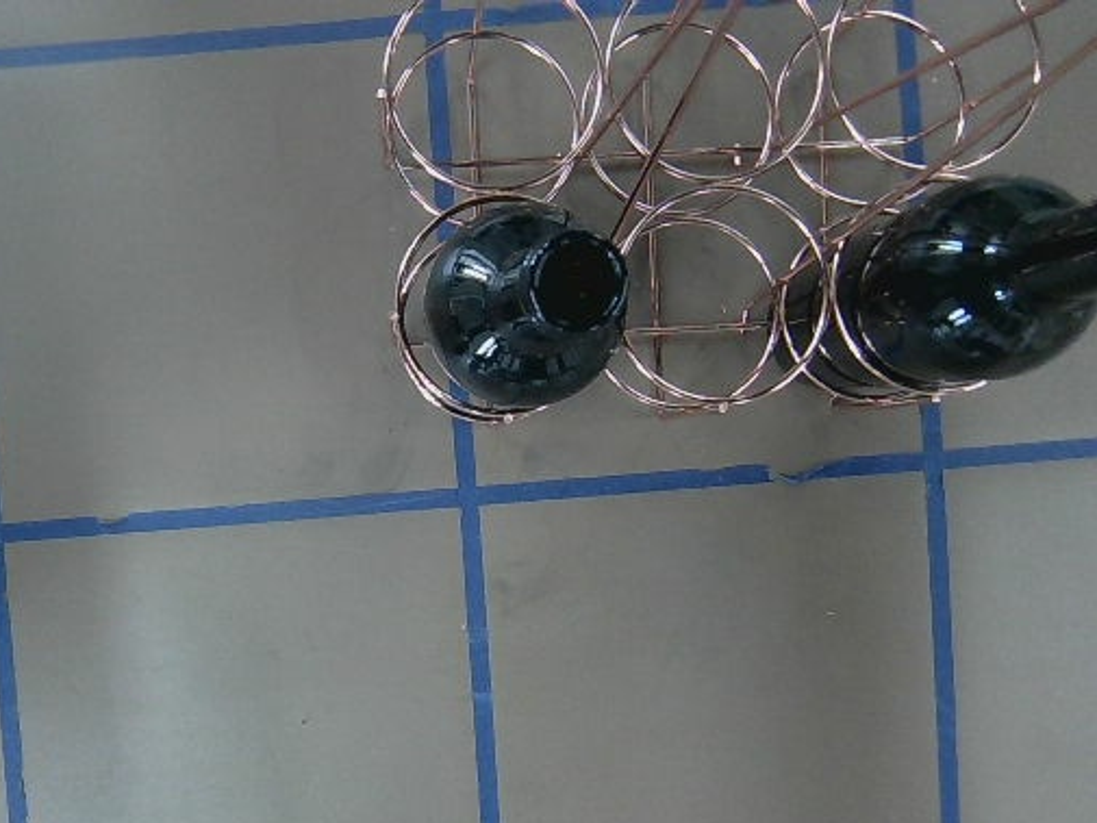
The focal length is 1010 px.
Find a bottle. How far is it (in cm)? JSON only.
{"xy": [524, 287], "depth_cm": 26.4}
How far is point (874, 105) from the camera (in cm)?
50.8
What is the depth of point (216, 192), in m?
0.511
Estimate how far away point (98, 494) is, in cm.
51.9
